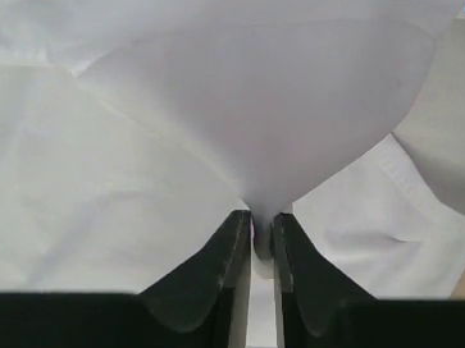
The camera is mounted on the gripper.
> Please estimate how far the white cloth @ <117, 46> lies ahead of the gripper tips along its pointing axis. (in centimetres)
12.9cm.
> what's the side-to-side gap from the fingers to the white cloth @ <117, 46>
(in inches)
3.0in to the left.
